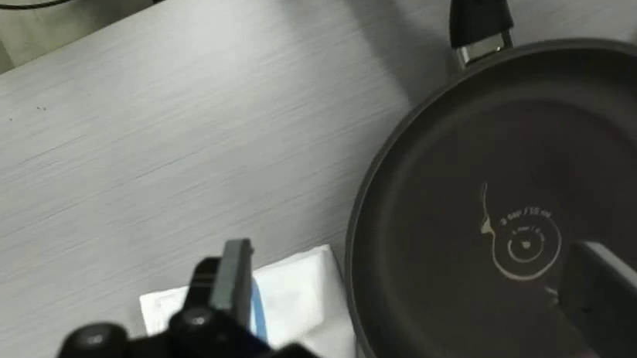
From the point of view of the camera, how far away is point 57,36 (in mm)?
1209

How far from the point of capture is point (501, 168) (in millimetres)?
449

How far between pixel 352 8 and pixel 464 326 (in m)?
0.27

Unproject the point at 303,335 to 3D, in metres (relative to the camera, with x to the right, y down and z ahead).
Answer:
(-0.012, 0.126, 0.449)

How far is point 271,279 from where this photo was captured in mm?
456

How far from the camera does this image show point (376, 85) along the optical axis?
1.447 ft

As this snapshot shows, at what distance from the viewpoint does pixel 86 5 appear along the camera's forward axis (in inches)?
47.29

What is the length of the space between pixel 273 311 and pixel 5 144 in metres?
0.24

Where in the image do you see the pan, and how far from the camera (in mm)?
(521, 172), 450 mm

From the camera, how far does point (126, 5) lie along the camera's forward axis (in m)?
1.21

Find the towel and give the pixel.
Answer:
(297, 296)

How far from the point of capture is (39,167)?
434mm

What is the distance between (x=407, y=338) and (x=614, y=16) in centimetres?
29.5

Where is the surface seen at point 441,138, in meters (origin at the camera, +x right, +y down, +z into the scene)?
(0.091, -0.030, 0.430)

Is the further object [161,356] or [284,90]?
[284,90]

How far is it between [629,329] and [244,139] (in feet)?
1.12

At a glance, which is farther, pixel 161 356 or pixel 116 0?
pixel 116 0

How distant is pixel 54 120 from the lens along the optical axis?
16.90 inches

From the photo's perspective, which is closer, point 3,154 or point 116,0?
point 3,154
